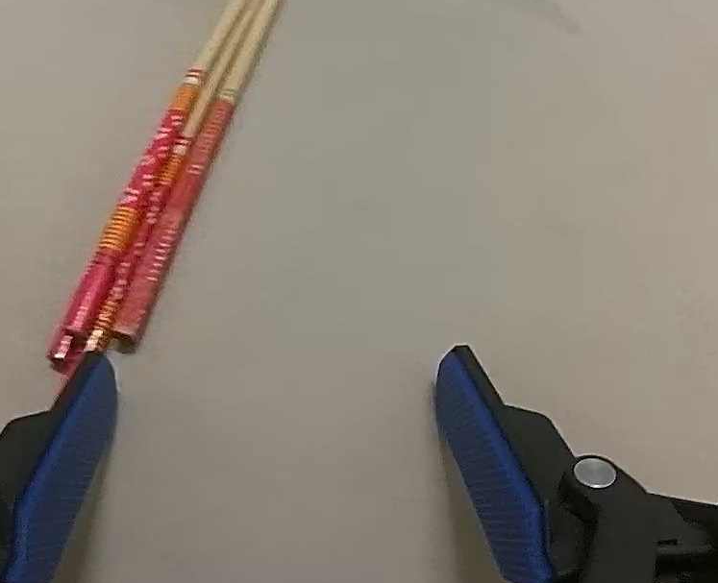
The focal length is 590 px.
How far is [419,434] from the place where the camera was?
121mm

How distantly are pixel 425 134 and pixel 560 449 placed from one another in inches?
4.13

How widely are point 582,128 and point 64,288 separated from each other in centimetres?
15.7

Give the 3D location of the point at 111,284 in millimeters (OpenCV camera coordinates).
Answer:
(-57, -1, 129)

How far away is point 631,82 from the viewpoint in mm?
188

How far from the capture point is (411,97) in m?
0.174

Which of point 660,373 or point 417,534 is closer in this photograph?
point 417,534

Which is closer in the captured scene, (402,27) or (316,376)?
(316,376)

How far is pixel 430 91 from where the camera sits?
176 mm

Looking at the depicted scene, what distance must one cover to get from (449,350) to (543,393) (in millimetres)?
27

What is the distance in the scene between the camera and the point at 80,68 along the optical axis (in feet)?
0.572

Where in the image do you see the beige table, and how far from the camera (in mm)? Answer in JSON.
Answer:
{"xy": [516, 125], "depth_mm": 171}

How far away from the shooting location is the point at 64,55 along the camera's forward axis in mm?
178

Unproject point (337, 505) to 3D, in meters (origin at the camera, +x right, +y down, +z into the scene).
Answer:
(-0.003, 0.043, 0.112)

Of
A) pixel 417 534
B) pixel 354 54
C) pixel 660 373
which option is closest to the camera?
pixel 417 534

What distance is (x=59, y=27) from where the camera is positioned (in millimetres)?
187

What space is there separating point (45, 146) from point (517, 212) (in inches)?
5.43

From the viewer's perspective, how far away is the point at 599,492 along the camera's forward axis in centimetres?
7.7
